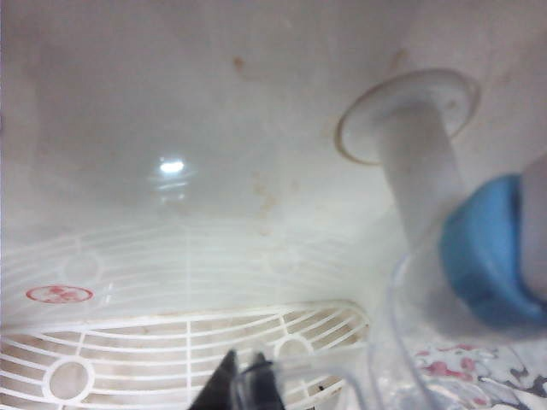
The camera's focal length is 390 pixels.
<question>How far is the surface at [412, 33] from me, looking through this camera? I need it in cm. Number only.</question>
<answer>7.3</answer>
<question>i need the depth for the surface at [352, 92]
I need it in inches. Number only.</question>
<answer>3.3</answer>
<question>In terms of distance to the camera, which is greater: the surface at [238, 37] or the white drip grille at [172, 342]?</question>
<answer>white drip grille at [172, 342]</answer>
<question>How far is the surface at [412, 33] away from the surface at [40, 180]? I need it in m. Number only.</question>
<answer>0.091</answer>
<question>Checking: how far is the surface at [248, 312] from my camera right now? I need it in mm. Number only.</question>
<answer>231</answer>
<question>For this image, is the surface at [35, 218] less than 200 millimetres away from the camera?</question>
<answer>yes</answer>
